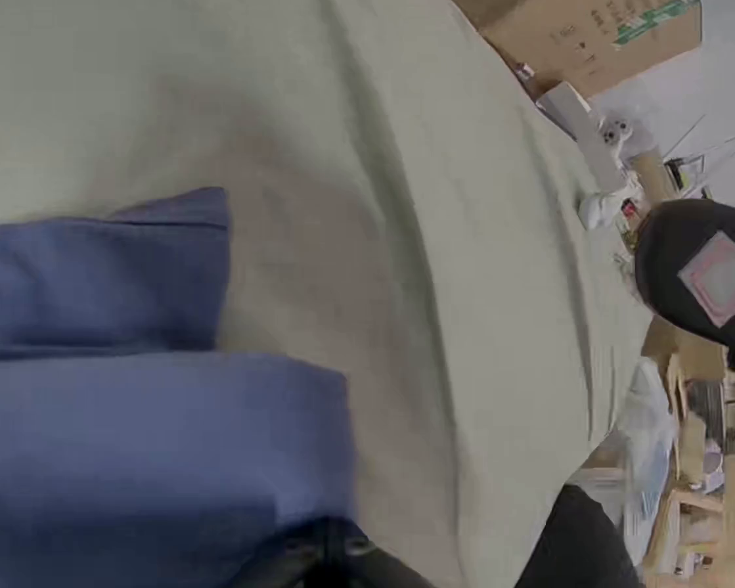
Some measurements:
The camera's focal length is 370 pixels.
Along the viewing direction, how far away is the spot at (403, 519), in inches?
5.0 in or so.
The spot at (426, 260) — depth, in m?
Looks like 0.177 m.
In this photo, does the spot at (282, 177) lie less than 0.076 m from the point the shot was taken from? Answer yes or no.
no
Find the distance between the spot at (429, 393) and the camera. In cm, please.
Approximately 15.2 cm.
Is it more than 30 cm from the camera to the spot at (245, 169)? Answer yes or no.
no
